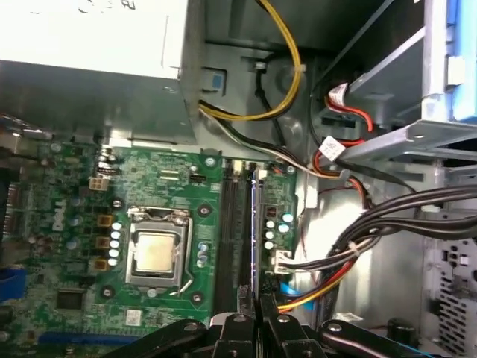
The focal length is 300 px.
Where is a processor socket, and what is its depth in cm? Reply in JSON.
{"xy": [159, 230], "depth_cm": 25.0}
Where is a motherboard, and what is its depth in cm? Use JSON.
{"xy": [127, 242], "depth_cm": 24.9}
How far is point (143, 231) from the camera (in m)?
0.248
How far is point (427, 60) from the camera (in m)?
0.127
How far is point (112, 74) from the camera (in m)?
0.122
